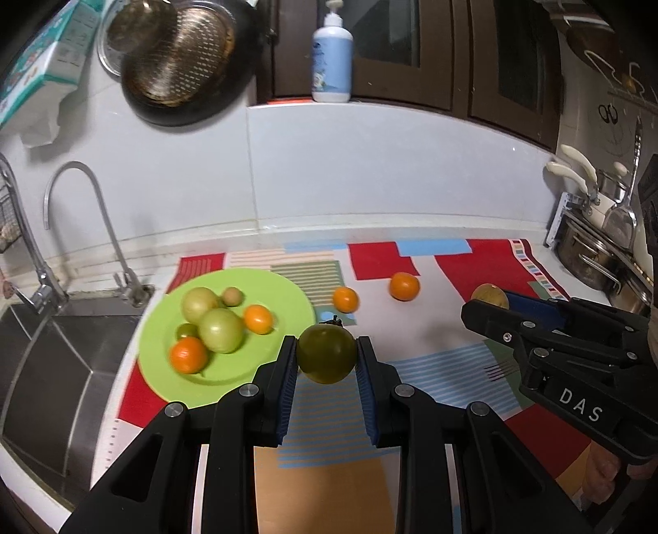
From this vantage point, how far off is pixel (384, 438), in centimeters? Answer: 6.2 cm
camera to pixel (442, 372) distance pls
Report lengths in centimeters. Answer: 24.1 cm
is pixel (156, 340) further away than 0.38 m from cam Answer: nope
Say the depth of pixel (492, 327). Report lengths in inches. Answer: 4.6 in
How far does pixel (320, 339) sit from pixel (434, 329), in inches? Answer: 9.3 in
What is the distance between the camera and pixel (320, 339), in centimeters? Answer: 10.6 cm
